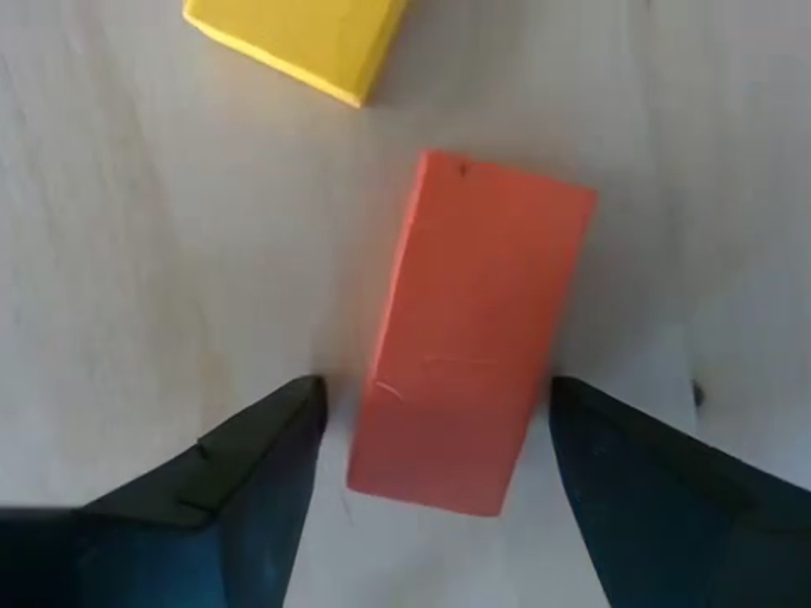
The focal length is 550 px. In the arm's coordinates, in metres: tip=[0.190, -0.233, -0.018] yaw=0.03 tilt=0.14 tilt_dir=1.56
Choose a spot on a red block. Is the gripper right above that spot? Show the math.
Red block: pixel (467, 330)
Where the gripper would land: (444, 404)
Gap right in the picture ≈ 0.003 m
Gap up in the picture ≈ 0.019 m
Picture right, in the arm's axes = (cos(yaw), sin(yaw)) = (cos(0.03), sin(0.03)) = (1.000, 0.030)
Picture up, in the arm's axes = (-sin(yaw), cos(yaw)) = (-0.030, 1.000)
Move = gap right × picture right + gap up × picture up = 0.003 × (1.000, 0.030) + 0.019 × (-0.030, 1.000) = (0.002, 0.019) m
Goal = tip + move = (0.190, -0.233) + (0.002, 0.019) = (0.192, -0.214) m
Distance to move = √(0.002² + 0.019²) = 0.019 m
Lined up (within 0.02 m)? 0.019 < 0.02, so yes
